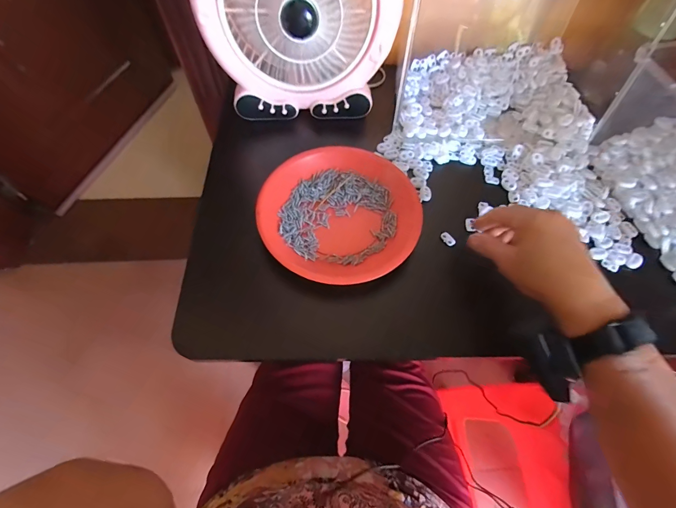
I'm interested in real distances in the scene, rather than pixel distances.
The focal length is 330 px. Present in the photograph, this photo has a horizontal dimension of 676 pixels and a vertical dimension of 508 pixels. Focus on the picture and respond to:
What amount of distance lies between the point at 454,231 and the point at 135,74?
5.228 feet

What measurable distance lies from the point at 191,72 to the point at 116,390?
1.012m

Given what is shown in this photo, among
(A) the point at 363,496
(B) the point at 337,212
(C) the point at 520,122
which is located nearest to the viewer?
(A) the point at 363,496

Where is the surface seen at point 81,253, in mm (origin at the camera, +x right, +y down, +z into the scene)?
(-1020, -1, 1318)

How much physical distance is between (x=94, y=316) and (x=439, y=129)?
3.884 feet

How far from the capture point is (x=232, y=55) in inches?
17.07

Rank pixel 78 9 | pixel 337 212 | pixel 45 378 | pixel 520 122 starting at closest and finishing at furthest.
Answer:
pixel 337 212 < pixel 520 122 < pixel 45 378 < pixel 78 9

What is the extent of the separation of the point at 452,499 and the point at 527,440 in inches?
10.12

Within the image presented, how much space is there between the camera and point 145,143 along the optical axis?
1.577 meters

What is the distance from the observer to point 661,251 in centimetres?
40.8

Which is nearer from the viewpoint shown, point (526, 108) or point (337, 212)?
point (337, 212)

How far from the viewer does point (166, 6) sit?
1.607ft

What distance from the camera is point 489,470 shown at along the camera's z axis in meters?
0.955

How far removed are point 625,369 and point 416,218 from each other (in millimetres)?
236

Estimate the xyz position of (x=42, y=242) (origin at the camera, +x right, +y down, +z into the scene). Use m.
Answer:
(-1.145, -0.046, 1.287)

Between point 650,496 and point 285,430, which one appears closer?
point 650,496

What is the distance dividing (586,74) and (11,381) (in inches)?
65.62

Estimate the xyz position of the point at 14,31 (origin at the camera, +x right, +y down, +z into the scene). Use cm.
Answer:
(-98.1, -67.4, 100.5)

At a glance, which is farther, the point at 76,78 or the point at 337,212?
the point at 76,78

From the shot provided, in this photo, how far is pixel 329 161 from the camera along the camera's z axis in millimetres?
451

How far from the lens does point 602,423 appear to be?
0.919 ft

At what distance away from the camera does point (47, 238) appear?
1.293 meters

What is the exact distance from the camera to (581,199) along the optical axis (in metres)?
0.438
